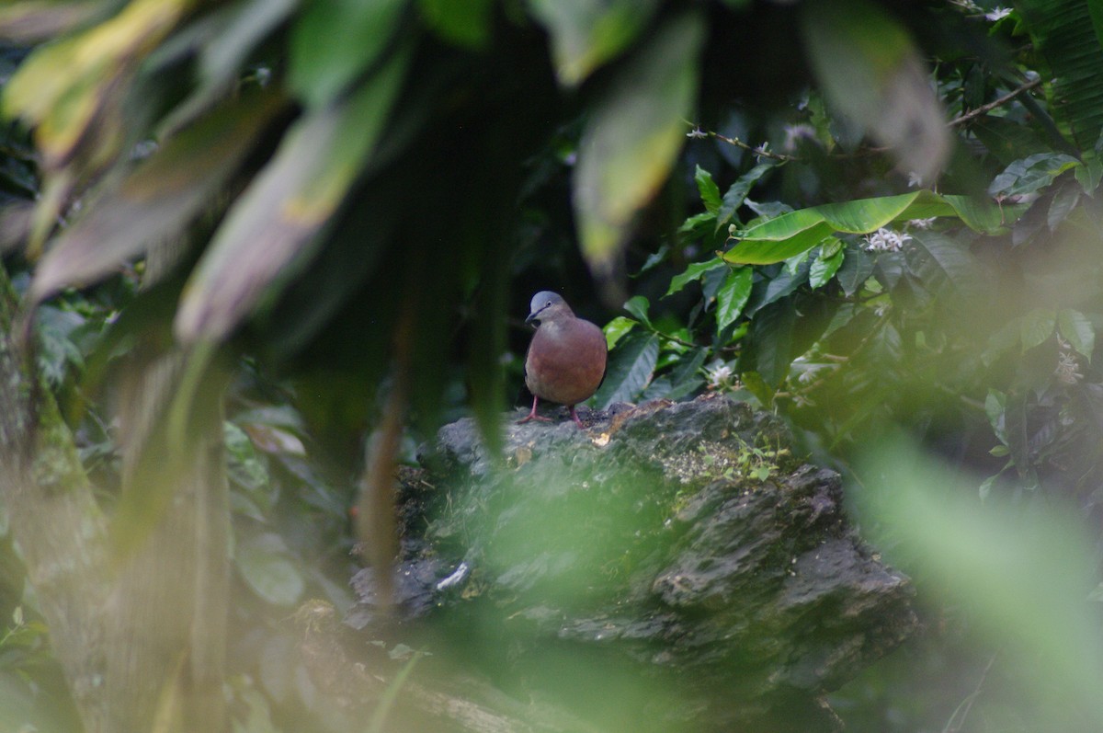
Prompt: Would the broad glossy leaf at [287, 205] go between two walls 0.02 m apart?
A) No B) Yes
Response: A

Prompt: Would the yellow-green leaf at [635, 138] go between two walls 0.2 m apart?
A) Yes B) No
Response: A

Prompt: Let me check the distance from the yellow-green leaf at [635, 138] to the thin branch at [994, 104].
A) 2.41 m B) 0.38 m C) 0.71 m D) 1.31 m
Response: D

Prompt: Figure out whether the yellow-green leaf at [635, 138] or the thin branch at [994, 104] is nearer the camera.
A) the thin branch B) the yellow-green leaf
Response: B

